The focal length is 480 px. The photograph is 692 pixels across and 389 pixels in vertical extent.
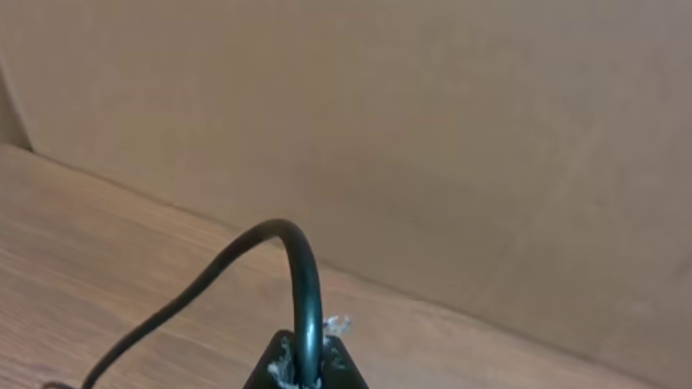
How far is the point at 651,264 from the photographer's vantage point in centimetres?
47.3

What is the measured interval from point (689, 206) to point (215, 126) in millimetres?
468

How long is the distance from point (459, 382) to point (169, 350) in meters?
0.33

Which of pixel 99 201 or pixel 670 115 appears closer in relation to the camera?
pixel 670 115

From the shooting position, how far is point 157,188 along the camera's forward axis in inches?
26.05

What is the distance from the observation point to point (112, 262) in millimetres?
593

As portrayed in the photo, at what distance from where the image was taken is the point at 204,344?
1.757 ft

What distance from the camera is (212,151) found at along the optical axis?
574mm

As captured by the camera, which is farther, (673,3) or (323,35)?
(323,35)

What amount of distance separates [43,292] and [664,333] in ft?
2.30

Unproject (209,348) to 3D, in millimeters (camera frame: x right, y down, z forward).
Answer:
(-155, 175, 532)

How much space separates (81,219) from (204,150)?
21.6 centimetres

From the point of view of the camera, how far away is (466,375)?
1.817ft

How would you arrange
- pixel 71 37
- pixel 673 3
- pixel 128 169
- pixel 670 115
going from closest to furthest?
1. pixel 673 3
2. pixel 670 115
3. pixel 71 37
4. pixel 128 169

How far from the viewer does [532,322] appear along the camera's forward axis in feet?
1.90

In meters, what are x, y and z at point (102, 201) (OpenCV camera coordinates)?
(-0.349, 0.010, 0.660)

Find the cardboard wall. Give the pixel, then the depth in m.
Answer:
(434,100), 0.433 m

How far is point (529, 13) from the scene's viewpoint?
361 millimetres
